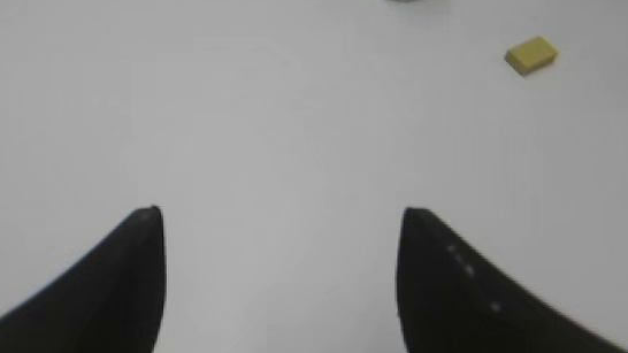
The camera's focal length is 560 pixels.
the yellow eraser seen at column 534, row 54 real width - 2.2 centimetres
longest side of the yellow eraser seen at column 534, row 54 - 3.3 centimetres
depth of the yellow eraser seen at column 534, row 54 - 42.8 centimetres
